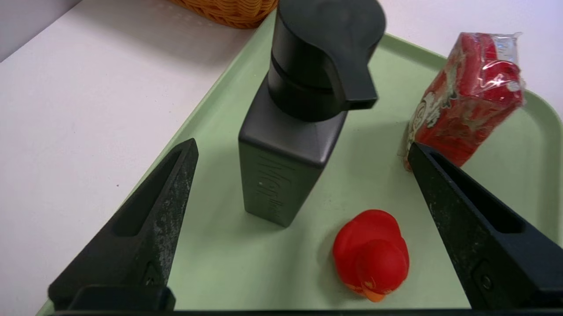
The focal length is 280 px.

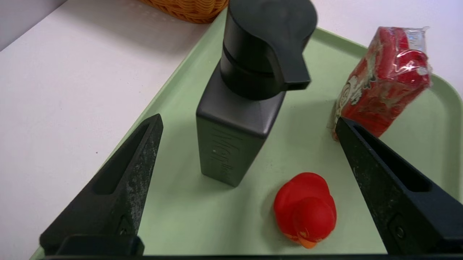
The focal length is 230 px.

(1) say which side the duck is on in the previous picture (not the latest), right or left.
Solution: right
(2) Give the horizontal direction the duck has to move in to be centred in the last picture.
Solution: left
